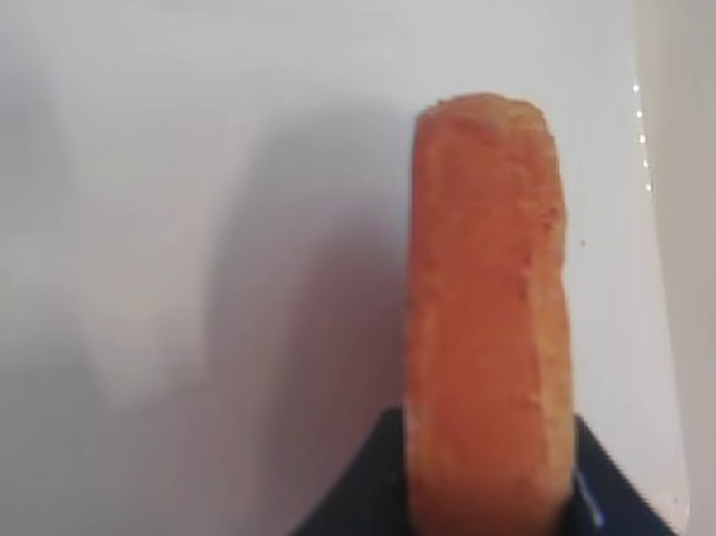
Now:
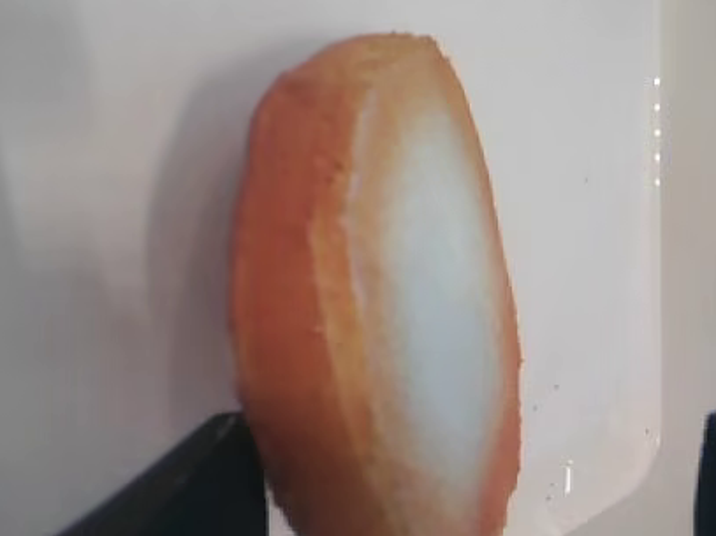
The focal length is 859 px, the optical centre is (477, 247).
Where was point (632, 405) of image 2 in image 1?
[656, 474]
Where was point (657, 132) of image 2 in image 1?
[647, 181]
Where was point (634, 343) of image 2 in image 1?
[650, 408]
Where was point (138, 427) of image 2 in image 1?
out of view
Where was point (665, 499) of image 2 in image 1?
out of view
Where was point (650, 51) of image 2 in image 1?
[630, 98]
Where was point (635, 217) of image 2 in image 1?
[636, 273]
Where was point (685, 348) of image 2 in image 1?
[704, 406]
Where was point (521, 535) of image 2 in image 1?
out of view
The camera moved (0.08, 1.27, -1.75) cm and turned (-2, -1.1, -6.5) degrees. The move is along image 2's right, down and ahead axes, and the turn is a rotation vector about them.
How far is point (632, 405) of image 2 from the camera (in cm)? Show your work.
Match in image 1: (656, 474)
Lens distortion: small
Corrected for the turn = (656, 474) rotated by (2, 1.1, 6.5) degrees = (646, 463)
Disparity in y = 463 - 405 = 58 px
Pixels from centre = 463 - 247 = 216 px
Depth = (focal length · move down - pixels from centre · move ahead) / disparity = (859 · 1.27 - 216 · (-1.75)) / 58 = (1090.93 - (-378)) / 58 = 1468.93 / 58 = 25.3 cm
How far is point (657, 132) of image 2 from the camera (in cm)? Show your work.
Match in image 1: (647, 181)
Lens distortion: small
Corrected for the turn = (647, 181) rotated by (2, 1.1, 6.5) degrees = (673, 171)
Disparity in y = 171 - 132 = 39 px
Pixels from centre = 171 - 247 = -76 px
Depth = (focal length · move down - pixels from centre · move ahead) / disparity = (859 · 1.27 - (-76) · (-1.75)) / 39 = (1090.93 - 133) / 39 = 957.93 / 39 = 24.6 cm
